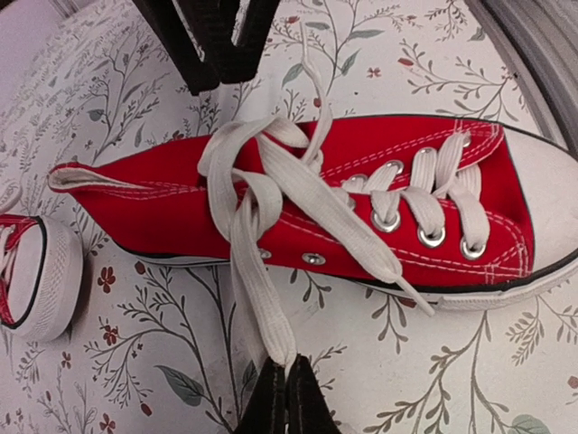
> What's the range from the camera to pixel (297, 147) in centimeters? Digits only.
11.3
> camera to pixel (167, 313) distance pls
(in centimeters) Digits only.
15.3
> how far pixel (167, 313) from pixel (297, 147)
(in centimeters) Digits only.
11.1
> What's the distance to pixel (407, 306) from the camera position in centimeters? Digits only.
12.7
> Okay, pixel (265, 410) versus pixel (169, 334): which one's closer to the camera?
pixel (265, 410)
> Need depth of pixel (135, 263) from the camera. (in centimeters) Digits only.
17.0
